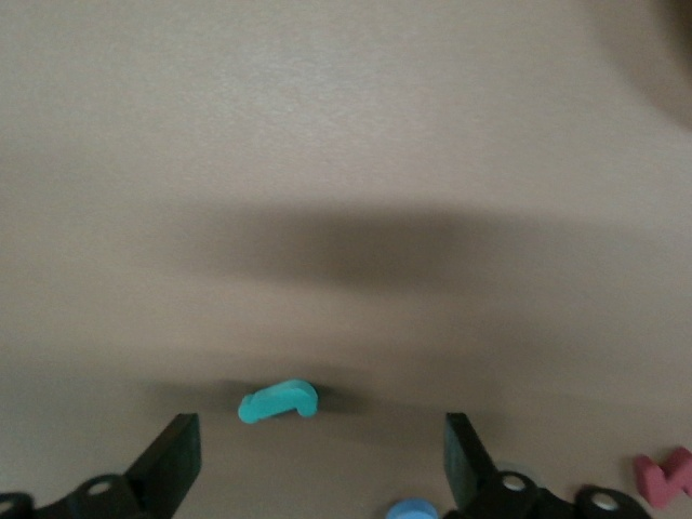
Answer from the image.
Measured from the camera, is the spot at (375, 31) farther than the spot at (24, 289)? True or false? false
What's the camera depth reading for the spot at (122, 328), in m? roughly 0.176 meters
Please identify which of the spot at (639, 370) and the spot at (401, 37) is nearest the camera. the spot at (401, 37)
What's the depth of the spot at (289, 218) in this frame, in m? roughly 0.165 meters
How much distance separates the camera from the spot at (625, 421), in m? roughly 0.185 meters
